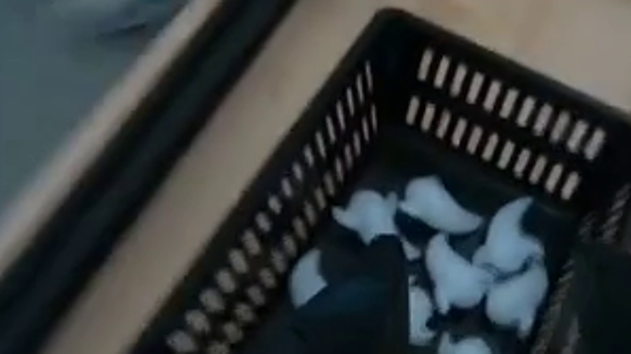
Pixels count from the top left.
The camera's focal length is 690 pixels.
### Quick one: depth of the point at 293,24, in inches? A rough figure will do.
12in

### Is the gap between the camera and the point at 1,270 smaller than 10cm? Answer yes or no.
No

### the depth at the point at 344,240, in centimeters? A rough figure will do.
26cm

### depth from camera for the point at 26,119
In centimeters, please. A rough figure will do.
134cm

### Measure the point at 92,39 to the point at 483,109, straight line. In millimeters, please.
1310mm

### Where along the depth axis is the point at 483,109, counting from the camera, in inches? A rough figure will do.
10in

